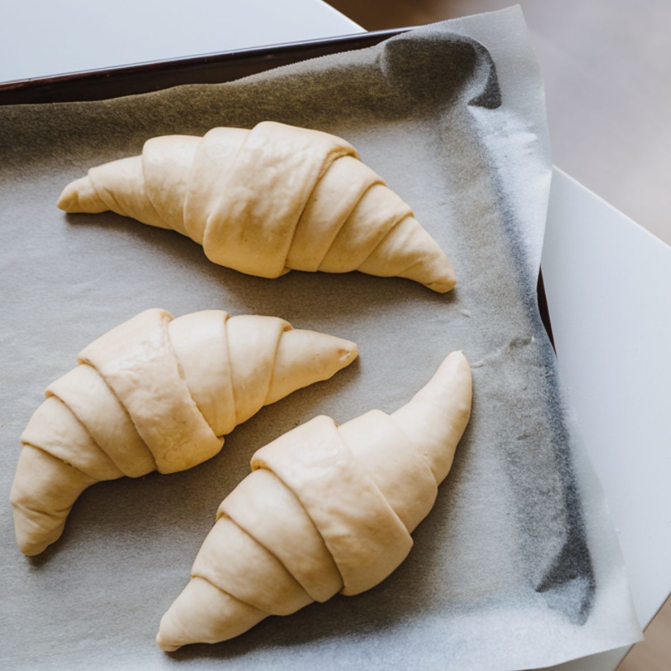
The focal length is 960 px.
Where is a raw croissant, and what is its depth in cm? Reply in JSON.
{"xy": [267, 204], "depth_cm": 34.9}
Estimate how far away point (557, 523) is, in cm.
34.2
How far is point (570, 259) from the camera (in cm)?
37.6
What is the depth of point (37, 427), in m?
0.342
